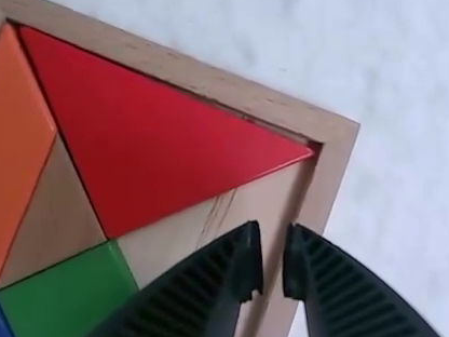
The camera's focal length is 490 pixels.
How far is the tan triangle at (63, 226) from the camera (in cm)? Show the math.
Actual size ≈ 2.4 cm
Edges: (26, 211), (101, 242)
Size in pixels = sqrt((101 - 26)^2 + (242 - 211)^2) = 81 px
Depth = focal length * actual size / size in pixels = 490 * 2.4 / 81 = 14.5 cm
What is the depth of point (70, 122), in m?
0.15
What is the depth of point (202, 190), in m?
0.16
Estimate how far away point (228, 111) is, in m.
0.16
